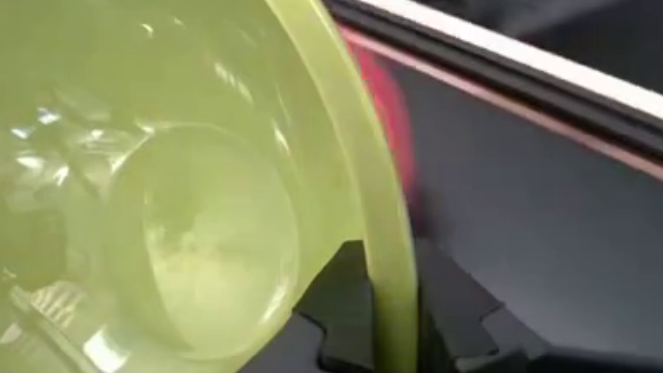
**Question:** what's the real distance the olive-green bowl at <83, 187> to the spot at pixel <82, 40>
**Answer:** 4.7 centimeters

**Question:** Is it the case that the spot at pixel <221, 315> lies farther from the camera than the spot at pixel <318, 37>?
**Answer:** Yes

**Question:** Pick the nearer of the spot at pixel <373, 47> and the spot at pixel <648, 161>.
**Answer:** The spot at pixel <648, 161>

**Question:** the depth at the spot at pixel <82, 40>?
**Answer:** 15.6 centimeters

